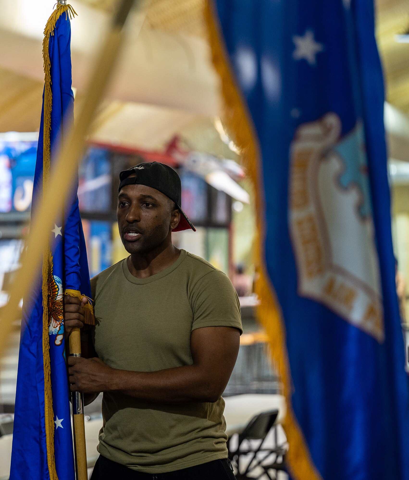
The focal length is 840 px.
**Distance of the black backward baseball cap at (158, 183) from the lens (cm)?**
221.4 centimetres

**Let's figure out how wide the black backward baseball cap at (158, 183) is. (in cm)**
15.7 centimetres

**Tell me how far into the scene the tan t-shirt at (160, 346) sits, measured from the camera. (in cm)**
210.9 centimetres

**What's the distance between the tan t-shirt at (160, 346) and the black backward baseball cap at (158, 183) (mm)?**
430 millimetres

